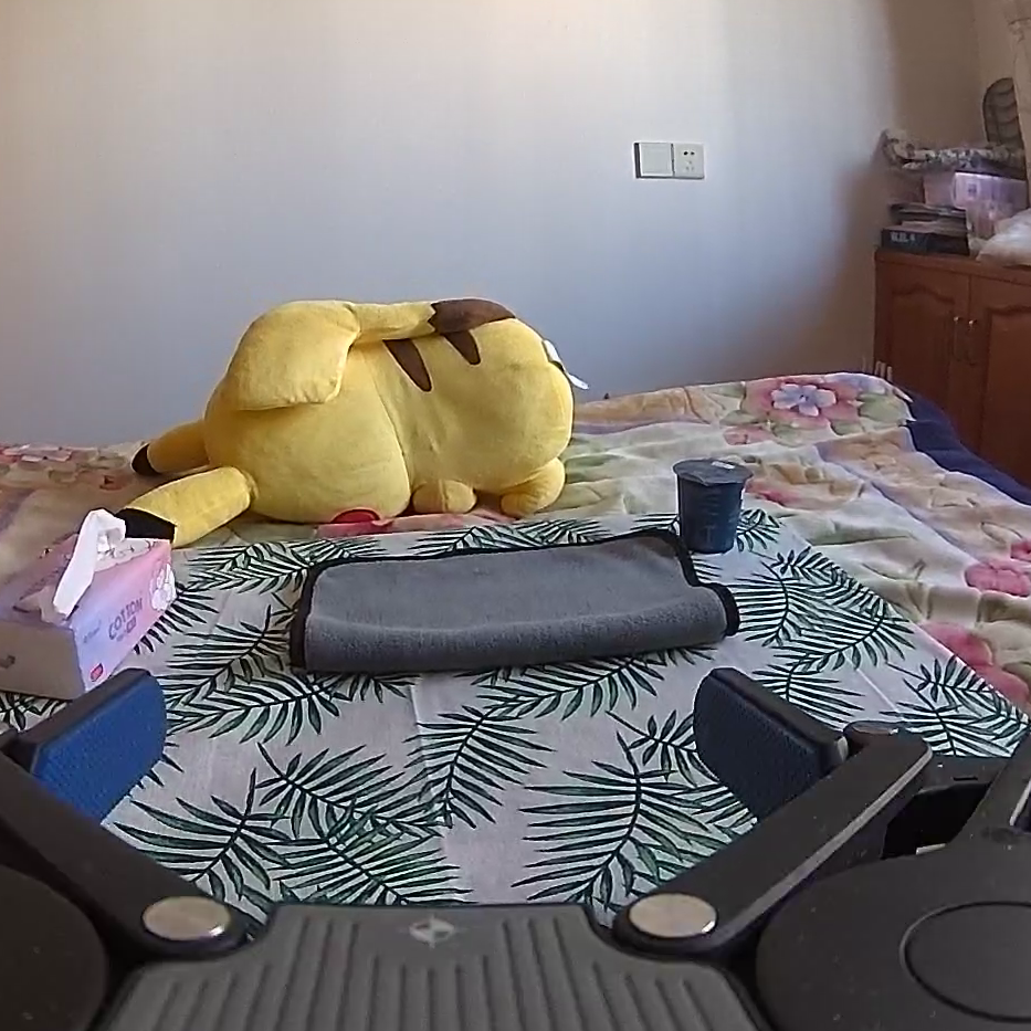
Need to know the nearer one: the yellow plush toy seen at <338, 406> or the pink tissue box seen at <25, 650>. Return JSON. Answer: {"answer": "pink tissue box"}
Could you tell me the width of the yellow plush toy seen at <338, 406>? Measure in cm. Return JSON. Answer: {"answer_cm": 21.0}
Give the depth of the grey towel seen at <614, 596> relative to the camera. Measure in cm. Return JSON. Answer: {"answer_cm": 55.8}
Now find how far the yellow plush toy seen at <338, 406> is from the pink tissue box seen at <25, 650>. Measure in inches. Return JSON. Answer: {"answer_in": 15.8}
